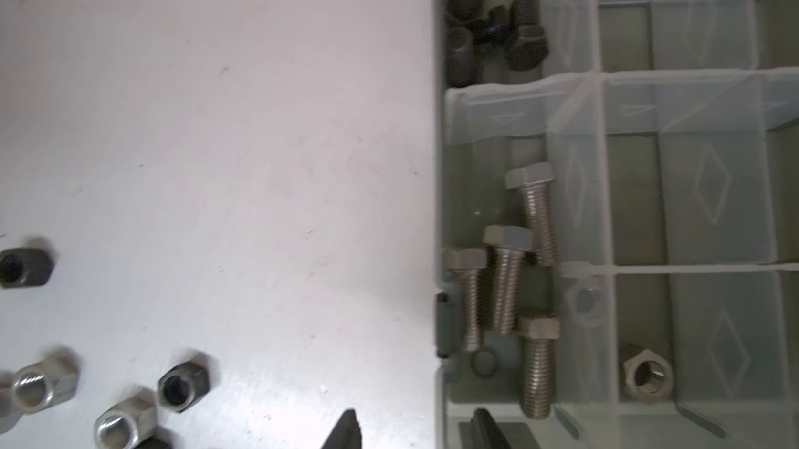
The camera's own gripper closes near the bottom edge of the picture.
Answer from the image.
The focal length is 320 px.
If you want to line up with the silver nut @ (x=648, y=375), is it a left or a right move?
right
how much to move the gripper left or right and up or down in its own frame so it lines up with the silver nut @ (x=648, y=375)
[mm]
125 millimeters right; 48 millimeters down
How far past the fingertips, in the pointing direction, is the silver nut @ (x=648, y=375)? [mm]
about 60 millimeters
